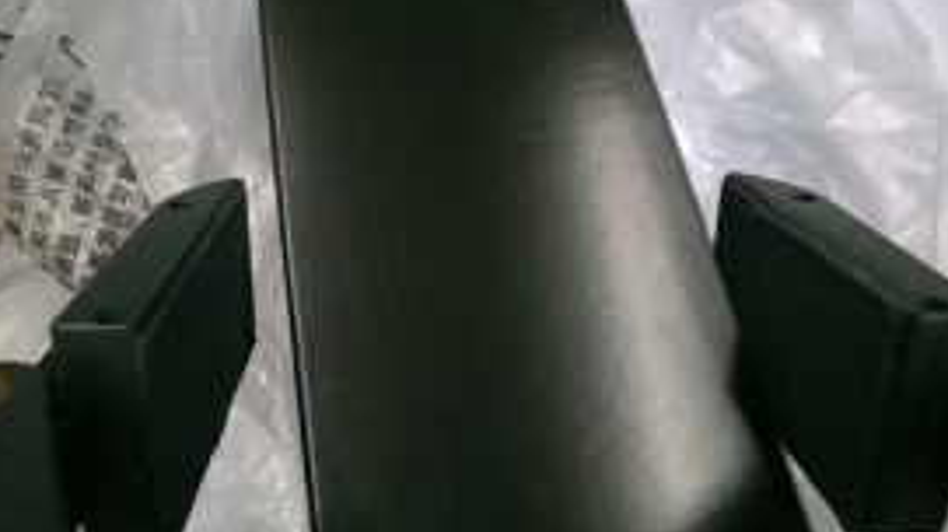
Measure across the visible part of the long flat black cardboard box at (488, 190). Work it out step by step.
Actual size ≈ 4.6 cm
Edge pixels: (282, 212), (682, 170)
Size in pixels = √((682 - 282)² + (212 - 170)²) = 402 px
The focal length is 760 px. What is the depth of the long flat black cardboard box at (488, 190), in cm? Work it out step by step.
Depth = focal length × actual size / size in pixels = 760 × 4.6 / 402 = 8.7 cm
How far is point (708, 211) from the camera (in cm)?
14.3
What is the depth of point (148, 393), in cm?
6.3
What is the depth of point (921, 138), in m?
0.144
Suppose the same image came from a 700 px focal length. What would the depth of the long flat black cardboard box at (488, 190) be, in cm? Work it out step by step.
Depth = focal length × actual size / size in pixels = 700 × 4.6 / 402 = 8.0 cm
